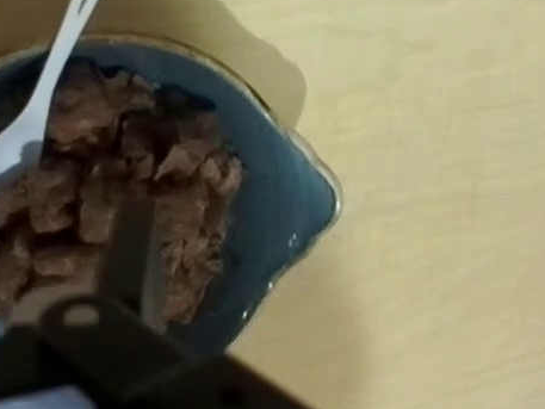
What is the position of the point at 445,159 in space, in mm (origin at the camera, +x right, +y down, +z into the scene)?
(92, -25, 469)

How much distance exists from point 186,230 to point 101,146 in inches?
2.03

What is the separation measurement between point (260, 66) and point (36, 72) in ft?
0.355

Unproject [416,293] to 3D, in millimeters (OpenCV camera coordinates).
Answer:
(82, 51, 508)

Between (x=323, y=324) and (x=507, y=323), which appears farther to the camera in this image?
(x=507, y=323)

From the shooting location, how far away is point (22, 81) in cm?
32.0

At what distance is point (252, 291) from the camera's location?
1.344ft

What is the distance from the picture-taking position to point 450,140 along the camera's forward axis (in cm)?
46.5

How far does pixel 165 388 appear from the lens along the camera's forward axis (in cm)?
9.4

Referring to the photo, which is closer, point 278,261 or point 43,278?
point 43,278

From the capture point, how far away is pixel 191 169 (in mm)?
360

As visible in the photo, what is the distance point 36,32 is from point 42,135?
4.1cm

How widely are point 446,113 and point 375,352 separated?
148 millimetres

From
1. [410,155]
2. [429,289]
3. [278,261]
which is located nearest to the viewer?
[278,261]

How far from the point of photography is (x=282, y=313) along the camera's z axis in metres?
0.464

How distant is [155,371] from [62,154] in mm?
254

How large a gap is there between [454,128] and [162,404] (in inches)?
15.41

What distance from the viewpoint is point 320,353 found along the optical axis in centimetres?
49.2

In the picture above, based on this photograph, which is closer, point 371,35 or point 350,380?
point 371,35

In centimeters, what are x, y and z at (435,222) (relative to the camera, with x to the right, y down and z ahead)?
(9.0, 0.9, 48.9)

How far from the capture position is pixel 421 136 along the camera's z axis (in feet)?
1.491

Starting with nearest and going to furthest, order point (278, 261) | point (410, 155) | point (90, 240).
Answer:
point (90, 240) → point (278, 261) → point (410, 155)

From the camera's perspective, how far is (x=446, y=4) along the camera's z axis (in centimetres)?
42.2
